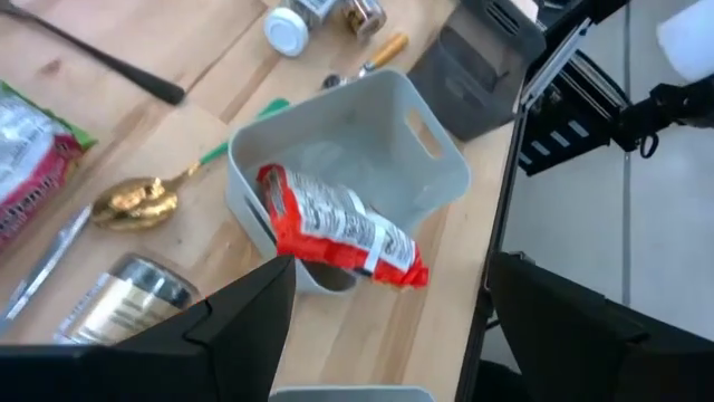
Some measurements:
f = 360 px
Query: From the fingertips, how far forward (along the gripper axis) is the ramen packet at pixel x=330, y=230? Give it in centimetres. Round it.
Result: 11
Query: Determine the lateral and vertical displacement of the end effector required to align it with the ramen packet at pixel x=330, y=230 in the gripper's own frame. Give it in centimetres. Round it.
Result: 3 to the left and 4 down
